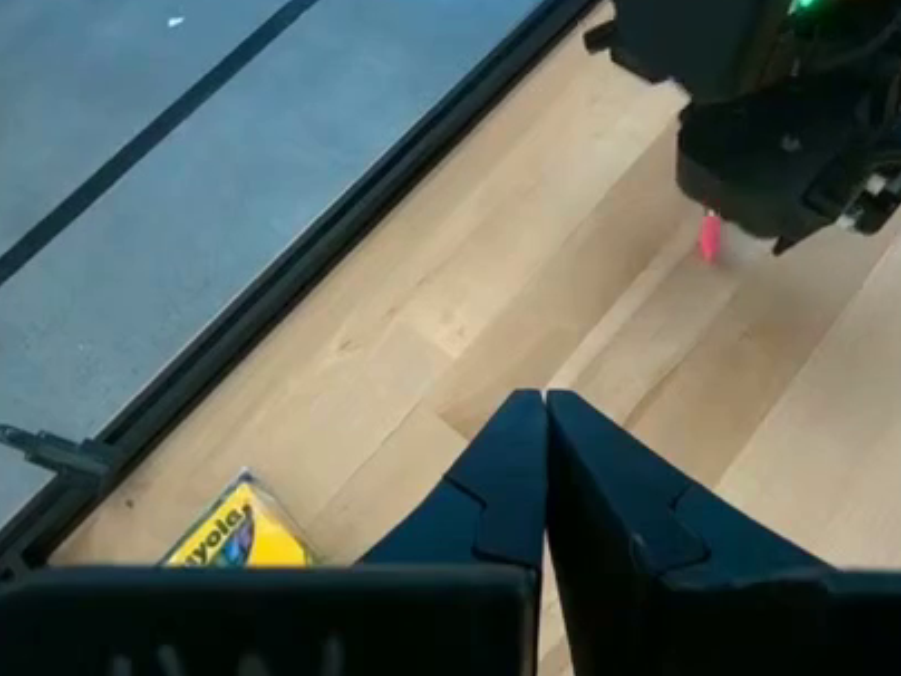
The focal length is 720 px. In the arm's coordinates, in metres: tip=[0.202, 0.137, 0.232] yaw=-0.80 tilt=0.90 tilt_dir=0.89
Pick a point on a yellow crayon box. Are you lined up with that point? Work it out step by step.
Yellow crayon box: at (237, 532)
Where the gripper would land if lowered vertically: (581, 629)
Gap right in the picture ≈ -0.155 m
Gap up in the picture ≈ 0.041 m
Picture right, in the arm's axes = (cos(yaw), sin(yaw)) = (cos(-0.80), sin(-0.80)) = (0.697, -0.717)
Picture up, in the arm's axes = (-sin(yaw), cos(yaw)) = (0.717, 0.697)
Move = gap right · picture right + gap up · picture up = -0.155 · (0.697, -0.717) + 0.041 · (0.717, 0.697) = (-0.079, 0.140) m
New position = tip + move = (0.202, 0.137) + (-0.079, 0.140) = (0.123, 0.277) m
Length of the move = √((-0.079)² + 0.140²) = 0.161 m
Lined up (within 0.02 m)? 0.161 ≥ 0.02, so no
